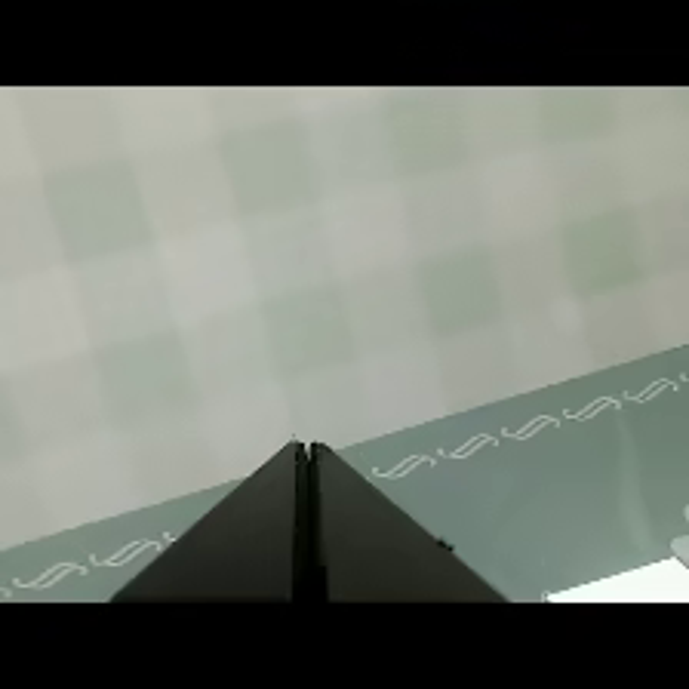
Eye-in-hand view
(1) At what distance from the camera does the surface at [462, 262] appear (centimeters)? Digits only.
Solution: 36.7
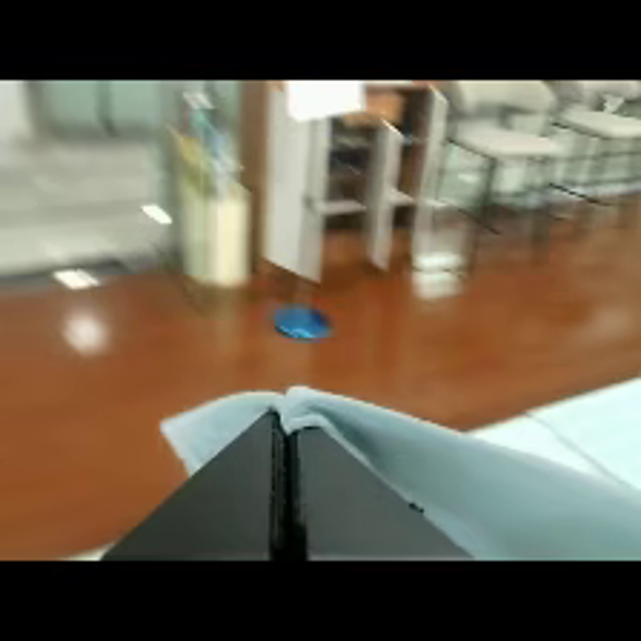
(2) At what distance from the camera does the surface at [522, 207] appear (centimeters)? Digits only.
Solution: 378.1
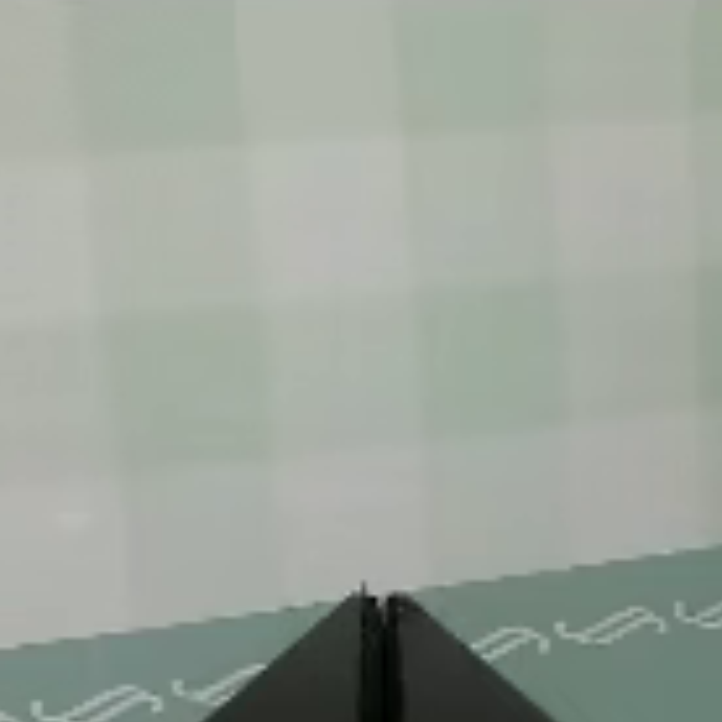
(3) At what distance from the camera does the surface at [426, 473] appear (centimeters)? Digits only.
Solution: 32.8
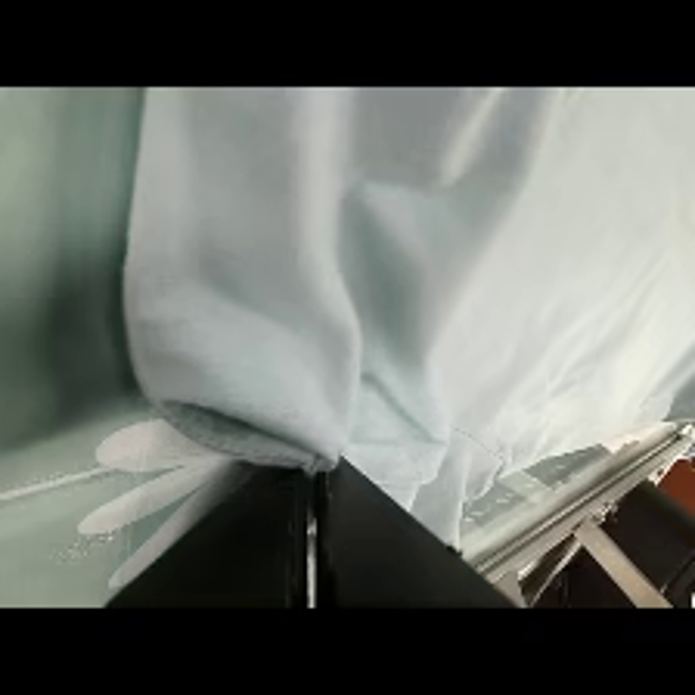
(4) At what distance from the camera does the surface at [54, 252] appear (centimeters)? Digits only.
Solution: 11.7
